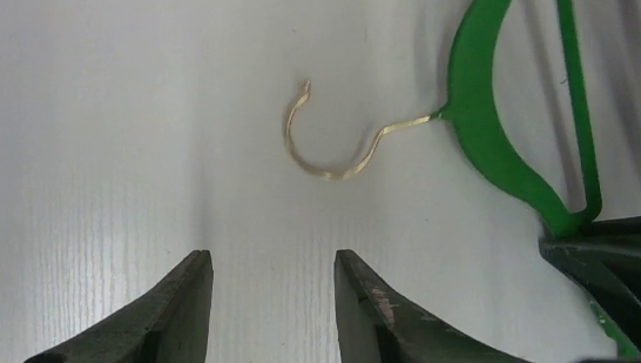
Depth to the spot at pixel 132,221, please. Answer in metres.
Around 0.236 m.
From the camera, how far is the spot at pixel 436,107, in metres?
Around 0.283 m.
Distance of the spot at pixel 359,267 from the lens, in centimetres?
Around 12.8 cm.
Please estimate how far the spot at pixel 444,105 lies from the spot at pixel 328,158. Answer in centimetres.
Around 7.3 cm.
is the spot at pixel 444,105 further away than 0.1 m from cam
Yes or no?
Yes.
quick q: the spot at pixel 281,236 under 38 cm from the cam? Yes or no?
Yes.
